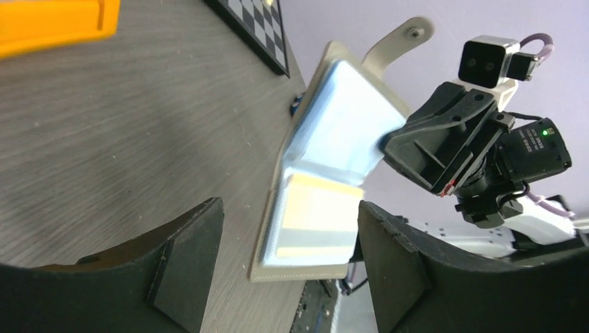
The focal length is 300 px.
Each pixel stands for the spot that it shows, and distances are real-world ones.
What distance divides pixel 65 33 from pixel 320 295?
0.484 m

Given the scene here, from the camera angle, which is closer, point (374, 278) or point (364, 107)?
point (374, 278)

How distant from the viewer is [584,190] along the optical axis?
0.697 meters

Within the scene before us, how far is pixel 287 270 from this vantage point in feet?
0.641

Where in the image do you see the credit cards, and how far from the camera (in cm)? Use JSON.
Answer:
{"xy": [316, 220], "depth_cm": 20.5}

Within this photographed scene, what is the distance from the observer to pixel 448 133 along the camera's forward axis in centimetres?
27.2

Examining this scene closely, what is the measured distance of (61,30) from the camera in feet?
0.620

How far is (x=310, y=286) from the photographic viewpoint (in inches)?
19.33

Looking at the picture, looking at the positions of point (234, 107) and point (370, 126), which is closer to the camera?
point (370, 126)

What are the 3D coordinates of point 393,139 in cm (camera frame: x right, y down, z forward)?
(7.8, -2.2, 23.5)

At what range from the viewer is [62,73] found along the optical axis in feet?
0.721

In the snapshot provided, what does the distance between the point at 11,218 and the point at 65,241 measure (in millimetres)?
32

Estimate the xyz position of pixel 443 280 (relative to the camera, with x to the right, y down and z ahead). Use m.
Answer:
(0.032, 0.025, 0.065)

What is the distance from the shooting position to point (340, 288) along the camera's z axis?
0.606 metres

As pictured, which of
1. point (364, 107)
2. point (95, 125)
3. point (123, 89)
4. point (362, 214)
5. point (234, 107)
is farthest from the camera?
point (234, 107)

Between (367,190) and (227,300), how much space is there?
63.2 centimetres

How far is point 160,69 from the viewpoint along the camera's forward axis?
1.021 feet

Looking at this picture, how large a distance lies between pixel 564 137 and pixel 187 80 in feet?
2.638
